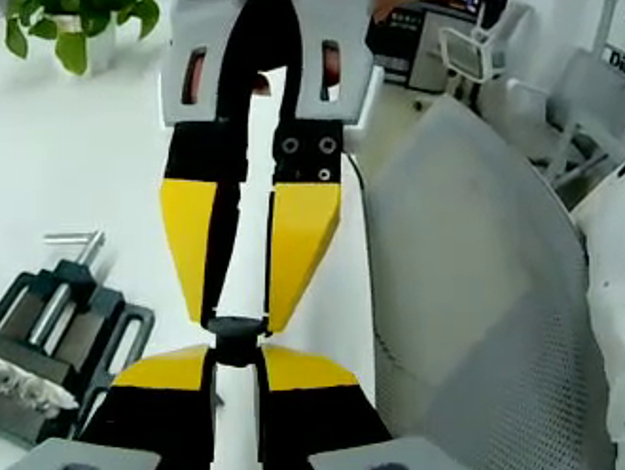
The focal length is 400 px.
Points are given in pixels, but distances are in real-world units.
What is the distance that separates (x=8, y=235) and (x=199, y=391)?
37.7 cm

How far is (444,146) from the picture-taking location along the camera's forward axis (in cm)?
41.5

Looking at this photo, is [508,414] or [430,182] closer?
[508,414]

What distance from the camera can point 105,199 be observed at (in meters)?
0.407

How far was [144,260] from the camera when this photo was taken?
0.358 meters

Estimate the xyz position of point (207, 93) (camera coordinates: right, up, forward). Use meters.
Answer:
(-0.037, 0.051, 0.135)

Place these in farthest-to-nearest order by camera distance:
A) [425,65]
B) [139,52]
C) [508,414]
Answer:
[425,65] > [139,52] > [508,414]

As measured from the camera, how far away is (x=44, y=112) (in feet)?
1.707

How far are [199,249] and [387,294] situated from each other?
0.294 m

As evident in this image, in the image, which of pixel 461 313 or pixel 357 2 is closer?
pixel 357 2

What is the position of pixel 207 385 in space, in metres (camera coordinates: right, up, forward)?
(-0.024, -0.037, 0.090)

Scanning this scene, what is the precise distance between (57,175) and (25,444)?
0.350 m

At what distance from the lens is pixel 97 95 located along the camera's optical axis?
0.596m

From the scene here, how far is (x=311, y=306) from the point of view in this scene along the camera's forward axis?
36.4 centimetres

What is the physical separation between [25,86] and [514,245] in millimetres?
820

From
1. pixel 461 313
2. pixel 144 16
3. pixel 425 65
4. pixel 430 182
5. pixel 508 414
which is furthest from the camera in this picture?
pixel 425 65

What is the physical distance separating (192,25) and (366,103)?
78mm

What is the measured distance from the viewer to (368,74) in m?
0.133

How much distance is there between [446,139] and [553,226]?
0.172 m

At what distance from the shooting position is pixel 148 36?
0.888m

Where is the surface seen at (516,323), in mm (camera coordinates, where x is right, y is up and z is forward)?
(158, -71, 274)

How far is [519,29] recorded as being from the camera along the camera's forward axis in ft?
7.293

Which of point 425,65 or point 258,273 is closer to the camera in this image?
point 258,273
